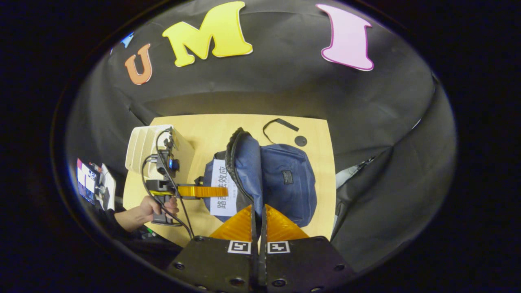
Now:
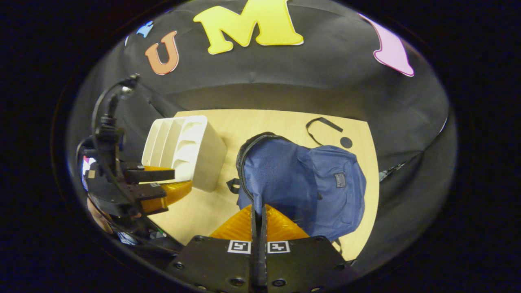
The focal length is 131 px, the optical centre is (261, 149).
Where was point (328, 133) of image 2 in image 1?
[283, 133]
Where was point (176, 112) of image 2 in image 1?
[153, 118]
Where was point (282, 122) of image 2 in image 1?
[243, 124]
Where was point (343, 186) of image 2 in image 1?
[291, 183]
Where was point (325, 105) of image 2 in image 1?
[281, 107]
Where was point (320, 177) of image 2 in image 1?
[269, 173]
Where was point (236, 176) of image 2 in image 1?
[201, 174]
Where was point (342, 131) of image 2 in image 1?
[297, 130]
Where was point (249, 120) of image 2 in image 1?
[214, 124]
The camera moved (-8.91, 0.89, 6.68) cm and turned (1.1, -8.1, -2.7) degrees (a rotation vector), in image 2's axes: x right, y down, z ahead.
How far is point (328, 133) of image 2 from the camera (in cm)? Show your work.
Same point in image 1: (283, 133)
Lens distortion: too large to triangulate
Estimated depth ≈ 47.4 cm
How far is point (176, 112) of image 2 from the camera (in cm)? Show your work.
Same point in image 1: (153, 118)
Lens distortion: too large to triangulate
Estimated depth ≈ 78.8 cm
